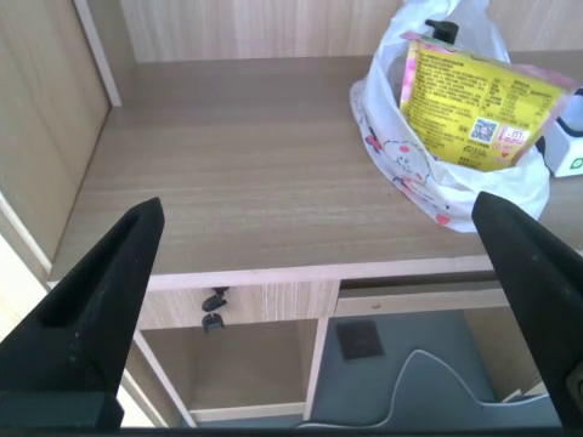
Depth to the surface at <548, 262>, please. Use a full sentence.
Measured from the camera, the surface at <548, 262> is 0.099 metres away.
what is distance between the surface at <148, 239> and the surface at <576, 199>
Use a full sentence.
In the real scene, the surface at <148, 239> and the surface at <576, 199> are separated by 0.538 metres, point to point.
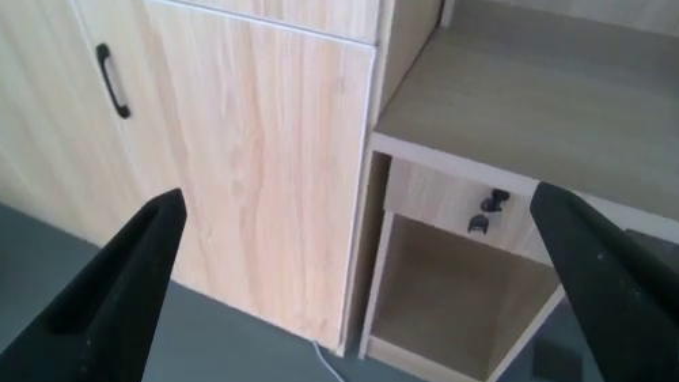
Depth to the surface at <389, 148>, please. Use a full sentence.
Measured from the camera, the surface at <389, 148> is 0.546 metres away.
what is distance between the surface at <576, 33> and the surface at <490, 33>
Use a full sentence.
In the real scene, the surface at <576, 33> and the surface at <490, 33> are separated by 0.138 metres, point to point.
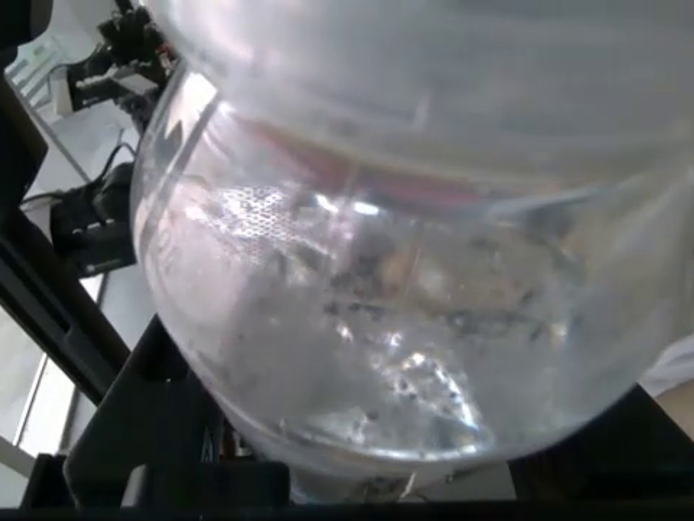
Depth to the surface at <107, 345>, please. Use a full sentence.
Measured from the camera, the surface at <107, 345> is 0.316 metres away.
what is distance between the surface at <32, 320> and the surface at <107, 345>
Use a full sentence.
In the real scene, the surface at <32, 320> and the surface at <107, 345> are separated by 0.052 metres, point to point.
